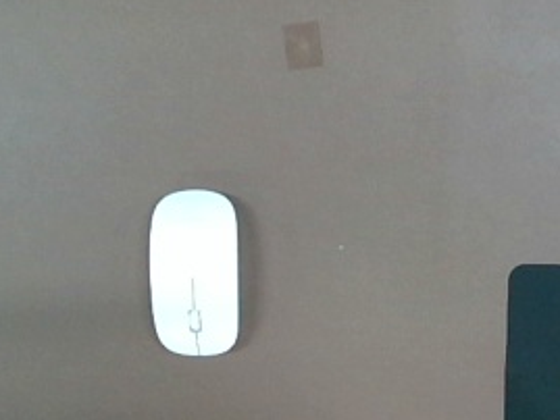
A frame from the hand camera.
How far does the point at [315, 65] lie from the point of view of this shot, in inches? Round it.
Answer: 21 inches
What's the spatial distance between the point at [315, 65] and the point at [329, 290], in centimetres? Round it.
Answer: 15 centimetres
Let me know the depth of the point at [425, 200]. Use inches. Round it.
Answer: 21 inches
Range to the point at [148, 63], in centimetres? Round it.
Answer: 56 centimetres
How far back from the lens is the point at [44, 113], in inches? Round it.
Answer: 22 inches
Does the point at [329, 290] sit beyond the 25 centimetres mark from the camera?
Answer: yes
